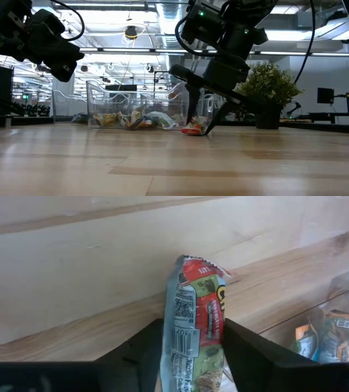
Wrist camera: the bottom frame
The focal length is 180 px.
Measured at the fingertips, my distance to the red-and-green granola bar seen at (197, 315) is 1 inch.
